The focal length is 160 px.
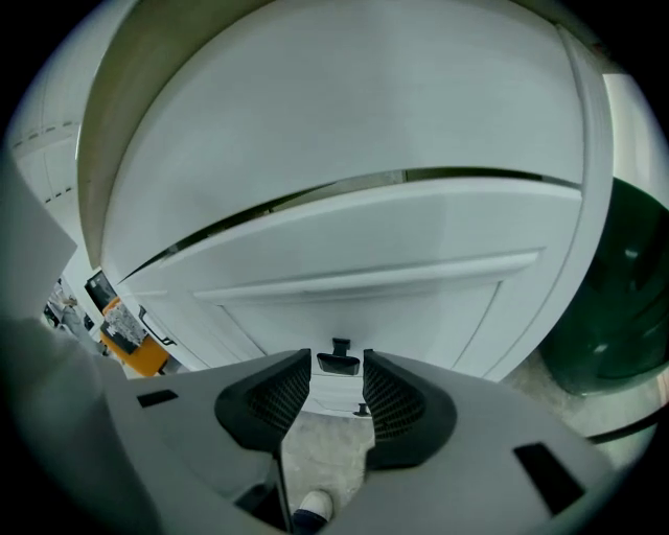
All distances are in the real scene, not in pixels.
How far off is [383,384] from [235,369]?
3.24 inches

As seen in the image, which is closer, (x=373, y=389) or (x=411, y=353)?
(x=373, y=389)

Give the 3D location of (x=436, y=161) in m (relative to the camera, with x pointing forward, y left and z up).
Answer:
(0.039, -0.034, 0.037)

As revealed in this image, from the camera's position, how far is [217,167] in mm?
51

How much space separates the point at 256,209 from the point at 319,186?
31mm

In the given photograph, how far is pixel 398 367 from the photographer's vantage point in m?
0.08

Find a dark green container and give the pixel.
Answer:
(617, 303)

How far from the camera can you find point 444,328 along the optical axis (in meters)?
0.09

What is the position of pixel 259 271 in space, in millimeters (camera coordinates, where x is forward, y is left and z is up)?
(80, 40, 1)

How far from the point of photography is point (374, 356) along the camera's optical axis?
9.4 cm

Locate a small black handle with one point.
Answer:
(338, 362)

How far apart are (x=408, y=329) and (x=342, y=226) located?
7.8 cm

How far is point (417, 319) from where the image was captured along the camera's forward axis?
86 mm

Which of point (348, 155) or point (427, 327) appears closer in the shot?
point (348, 155)

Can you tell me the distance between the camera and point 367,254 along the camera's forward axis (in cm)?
6.4

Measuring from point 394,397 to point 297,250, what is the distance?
0.290 ft

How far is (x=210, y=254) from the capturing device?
3.10 inches

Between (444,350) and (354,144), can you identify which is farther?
(444,350)

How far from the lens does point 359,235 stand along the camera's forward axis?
6.0cm
